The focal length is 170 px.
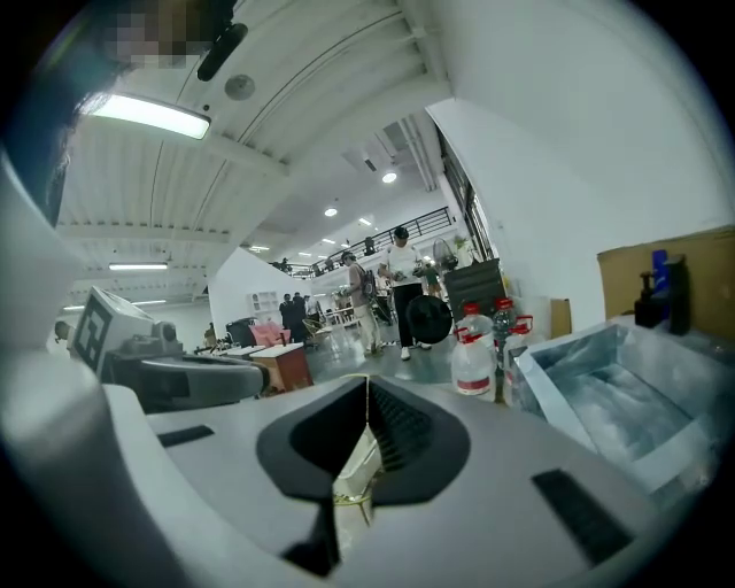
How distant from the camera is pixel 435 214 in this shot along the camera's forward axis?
5.924 meters

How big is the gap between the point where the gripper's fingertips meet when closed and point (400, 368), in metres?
1.882

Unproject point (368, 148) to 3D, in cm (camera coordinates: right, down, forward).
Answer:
(6.2, -421.4, 426.9)

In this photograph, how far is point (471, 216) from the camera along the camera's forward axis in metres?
3.989

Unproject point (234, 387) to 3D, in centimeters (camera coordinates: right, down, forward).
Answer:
(-9.9, 7.3, 10.2)

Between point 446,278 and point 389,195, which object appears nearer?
point 446,278

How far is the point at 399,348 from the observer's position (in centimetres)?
243.6

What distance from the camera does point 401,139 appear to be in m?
4.147

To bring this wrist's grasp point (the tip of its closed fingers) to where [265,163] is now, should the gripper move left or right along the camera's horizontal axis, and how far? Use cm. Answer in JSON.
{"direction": "left", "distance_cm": 108.4}

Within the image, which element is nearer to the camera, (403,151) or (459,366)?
(459,366)

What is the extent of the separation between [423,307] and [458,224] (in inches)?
192.10

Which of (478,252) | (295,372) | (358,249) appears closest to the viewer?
(295,372)

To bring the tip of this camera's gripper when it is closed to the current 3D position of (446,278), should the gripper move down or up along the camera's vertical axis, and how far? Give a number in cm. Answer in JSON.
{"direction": "up", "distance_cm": 16.3}

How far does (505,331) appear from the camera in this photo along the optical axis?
3.354 feet

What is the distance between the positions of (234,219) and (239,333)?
2.285m

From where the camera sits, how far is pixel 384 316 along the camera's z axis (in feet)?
15.163

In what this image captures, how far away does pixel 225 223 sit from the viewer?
7.704 ft

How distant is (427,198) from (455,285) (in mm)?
5962

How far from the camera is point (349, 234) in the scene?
7497 mm

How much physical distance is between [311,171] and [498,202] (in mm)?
2037

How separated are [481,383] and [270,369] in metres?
1.936

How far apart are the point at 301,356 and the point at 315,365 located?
834mm

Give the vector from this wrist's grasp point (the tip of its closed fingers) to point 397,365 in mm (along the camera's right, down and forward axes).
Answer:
(370, 798, 1750)

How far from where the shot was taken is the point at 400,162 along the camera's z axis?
5.115m

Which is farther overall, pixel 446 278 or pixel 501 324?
pixel 446 278

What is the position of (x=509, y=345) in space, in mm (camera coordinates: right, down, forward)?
(848, 321, 828)

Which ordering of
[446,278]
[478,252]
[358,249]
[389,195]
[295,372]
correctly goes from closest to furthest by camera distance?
[446,278] → [295,372] → [478,252] → [389,195] → [358,249]
